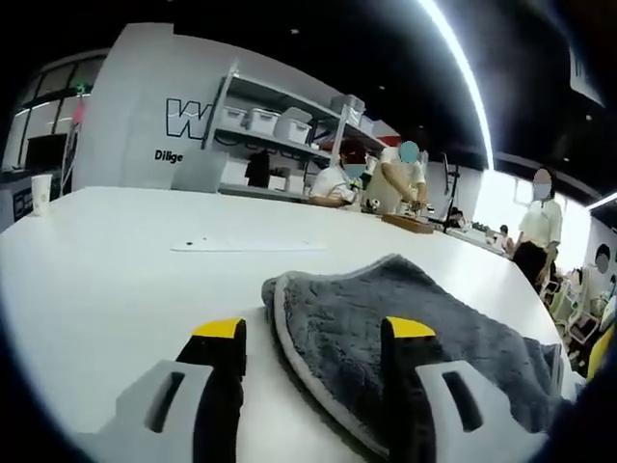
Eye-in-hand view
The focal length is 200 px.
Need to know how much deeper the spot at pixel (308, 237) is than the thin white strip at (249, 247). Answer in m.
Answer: 0.14
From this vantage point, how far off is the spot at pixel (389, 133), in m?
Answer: 4.02
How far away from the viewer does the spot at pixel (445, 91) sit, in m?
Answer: 2.06
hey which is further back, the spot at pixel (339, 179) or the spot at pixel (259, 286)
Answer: spot at pixel (339, 179)
